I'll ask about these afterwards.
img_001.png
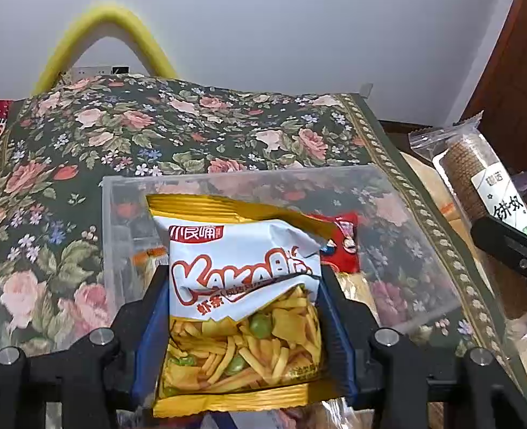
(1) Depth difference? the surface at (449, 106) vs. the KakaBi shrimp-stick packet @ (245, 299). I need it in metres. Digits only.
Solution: 1.81
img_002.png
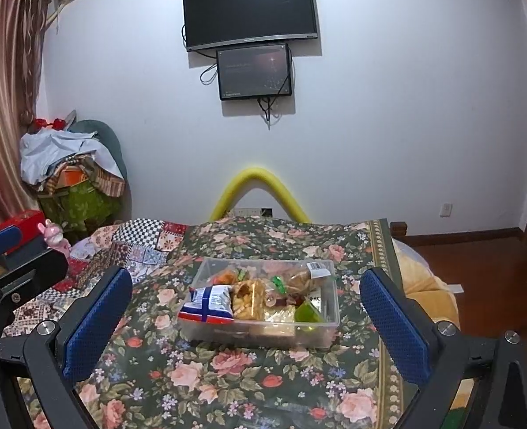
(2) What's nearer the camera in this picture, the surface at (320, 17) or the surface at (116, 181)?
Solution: surface at (320, 17)
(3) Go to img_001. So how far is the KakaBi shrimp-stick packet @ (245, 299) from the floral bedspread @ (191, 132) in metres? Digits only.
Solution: 0.38
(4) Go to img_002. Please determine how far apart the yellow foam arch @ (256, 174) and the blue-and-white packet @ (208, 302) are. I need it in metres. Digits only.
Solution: 1.21
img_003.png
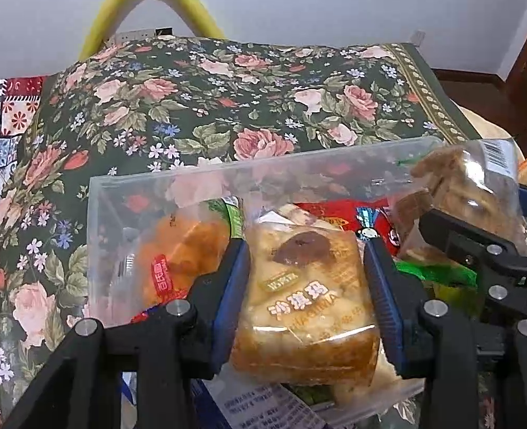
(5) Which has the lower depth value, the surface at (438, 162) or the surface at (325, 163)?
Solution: surface at (438, 162)
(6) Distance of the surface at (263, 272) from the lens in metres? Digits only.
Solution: 0.11
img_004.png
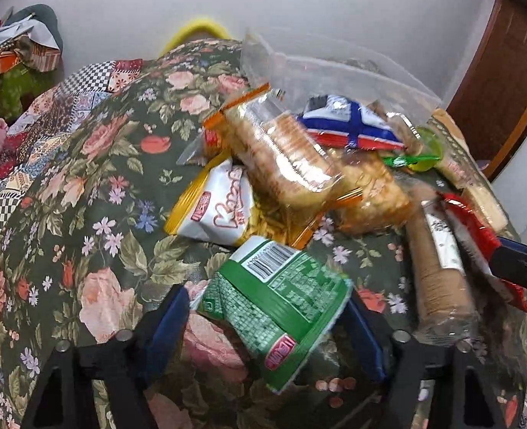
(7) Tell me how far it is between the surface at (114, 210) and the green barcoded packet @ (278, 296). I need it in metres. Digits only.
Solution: 0.12
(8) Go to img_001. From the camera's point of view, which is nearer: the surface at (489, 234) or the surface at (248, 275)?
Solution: surface at (248, 275)
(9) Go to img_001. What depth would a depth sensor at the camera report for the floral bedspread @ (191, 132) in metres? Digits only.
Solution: 0.45
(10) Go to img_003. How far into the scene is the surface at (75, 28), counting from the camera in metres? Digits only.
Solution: 0.92
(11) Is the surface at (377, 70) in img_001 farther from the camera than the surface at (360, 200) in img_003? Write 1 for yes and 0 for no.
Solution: 1
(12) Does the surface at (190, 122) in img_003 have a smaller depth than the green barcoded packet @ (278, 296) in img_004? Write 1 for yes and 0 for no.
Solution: 0
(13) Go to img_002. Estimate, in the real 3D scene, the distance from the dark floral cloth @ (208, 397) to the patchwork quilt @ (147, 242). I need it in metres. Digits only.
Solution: 0.82
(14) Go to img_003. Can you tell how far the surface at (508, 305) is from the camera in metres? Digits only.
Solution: 0.08
